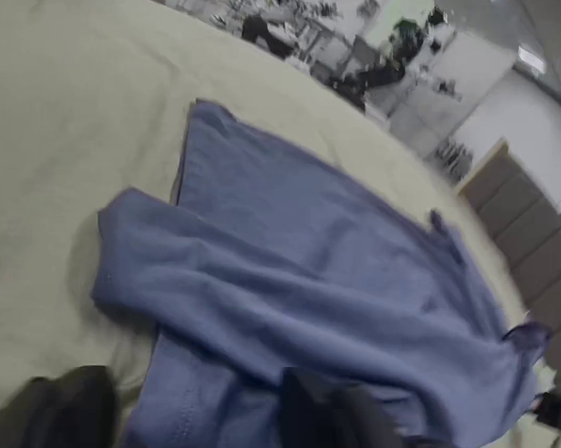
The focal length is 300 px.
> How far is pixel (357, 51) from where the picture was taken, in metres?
3.411
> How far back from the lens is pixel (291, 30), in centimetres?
360.4
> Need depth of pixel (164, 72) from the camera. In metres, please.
0.299
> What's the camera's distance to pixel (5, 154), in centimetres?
11.5
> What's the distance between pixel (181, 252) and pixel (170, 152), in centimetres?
10.0
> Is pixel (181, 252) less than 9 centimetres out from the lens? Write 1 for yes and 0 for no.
0
